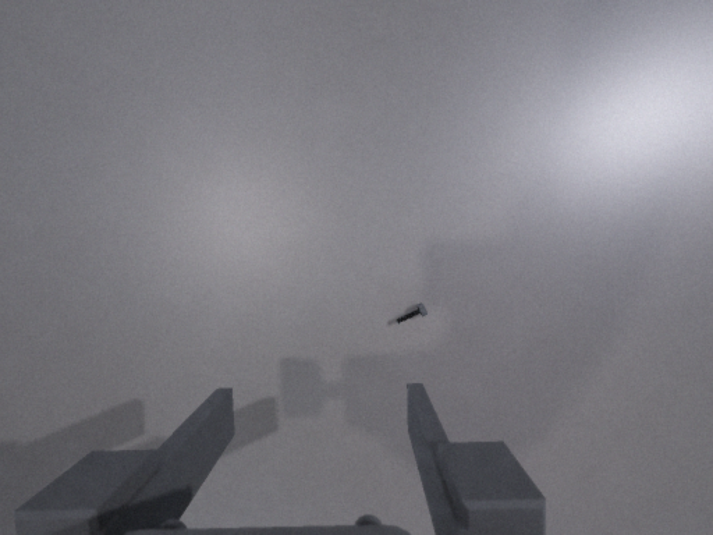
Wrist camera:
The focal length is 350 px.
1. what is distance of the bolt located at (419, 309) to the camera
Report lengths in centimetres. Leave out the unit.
19.0
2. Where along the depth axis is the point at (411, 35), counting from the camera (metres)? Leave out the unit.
0.186
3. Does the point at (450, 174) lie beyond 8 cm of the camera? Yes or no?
yes
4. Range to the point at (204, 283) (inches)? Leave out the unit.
7.4
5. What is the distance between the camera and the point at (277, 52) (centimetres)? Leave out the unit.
18.2
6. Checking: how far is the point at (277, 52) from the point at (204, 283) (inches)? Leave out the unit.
5.0
